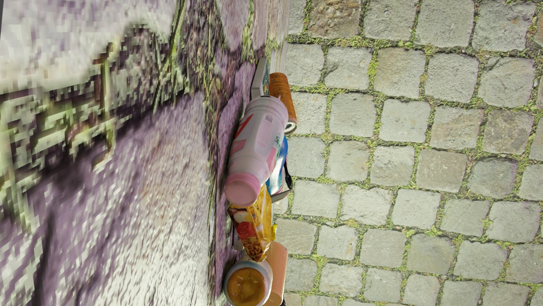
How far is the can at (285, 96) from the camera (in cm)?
89.8
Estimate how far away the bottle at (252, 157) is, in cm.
52.6
